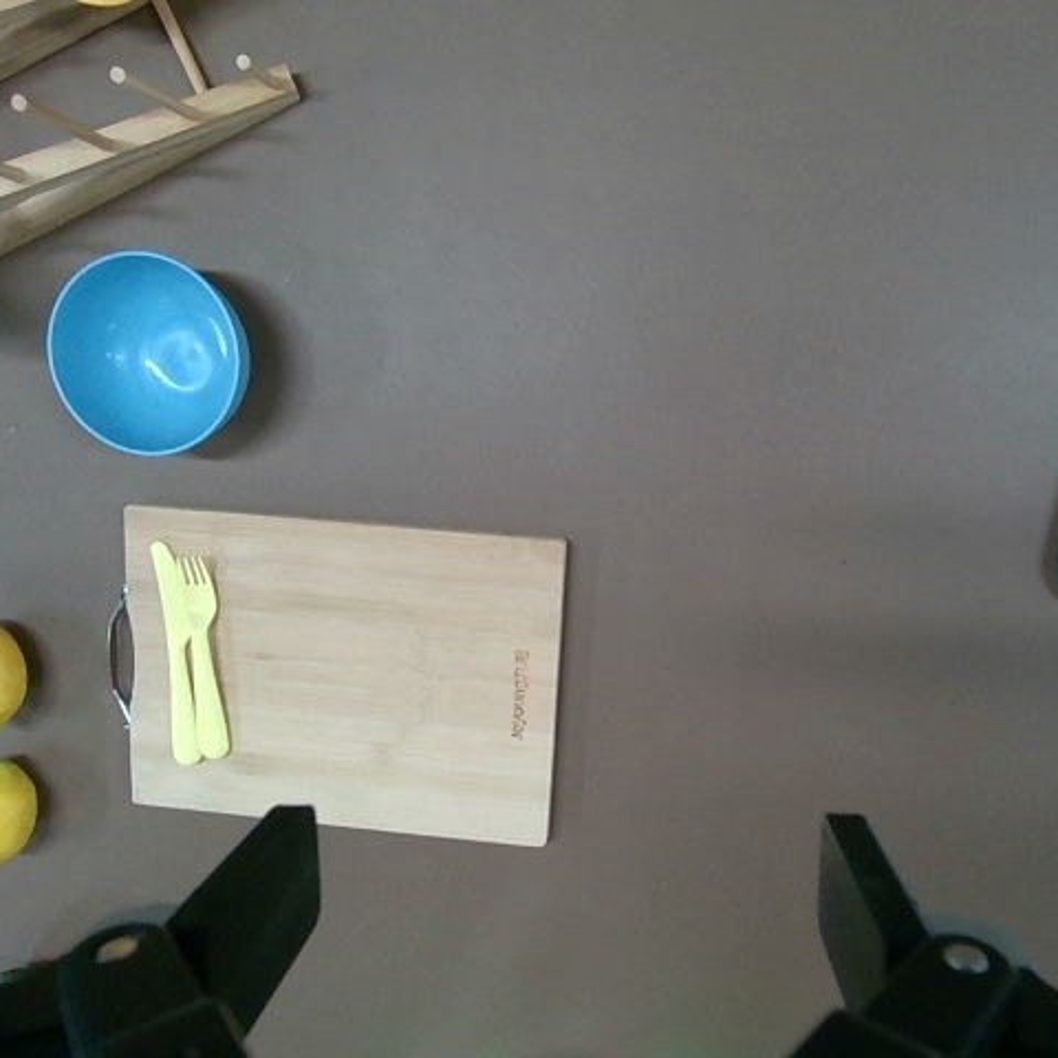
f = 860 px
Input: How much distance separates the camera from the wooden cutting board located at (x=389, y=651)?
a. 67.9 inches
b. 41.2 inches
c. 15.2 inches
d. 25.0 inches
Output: d
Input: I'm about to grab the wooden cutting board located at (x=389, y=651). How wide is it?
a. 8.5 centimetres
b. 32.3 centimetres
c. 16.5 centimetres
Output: b
